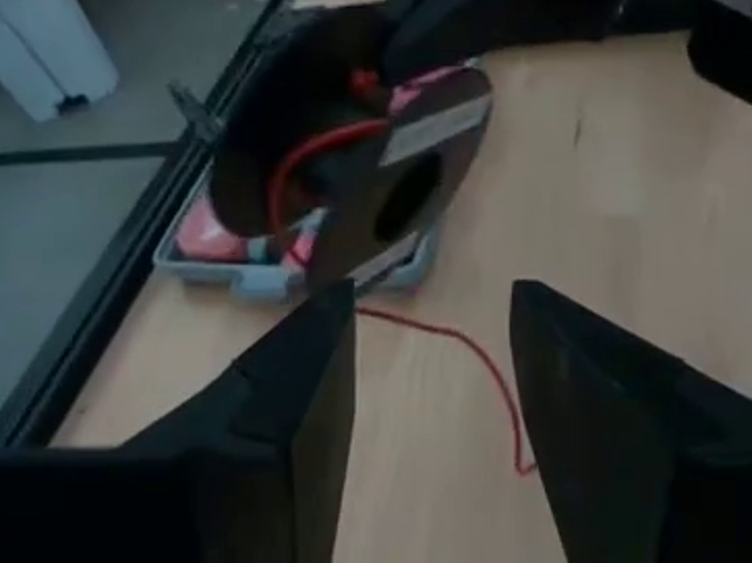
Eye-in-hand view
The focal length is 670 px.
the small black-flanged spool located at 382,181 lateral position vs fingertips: 0.009 m to the left.
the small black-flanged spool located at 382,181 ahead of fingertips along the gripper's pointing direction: 0.043 m.
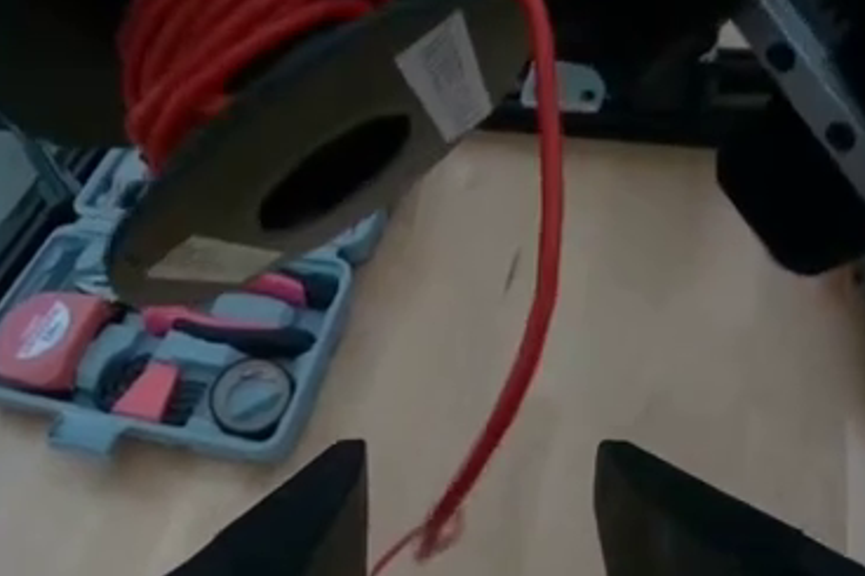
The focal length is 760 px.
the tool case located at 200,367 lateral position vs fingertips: 0.125 m to the left.
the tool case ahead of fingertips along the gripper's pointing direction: 0.277 m.
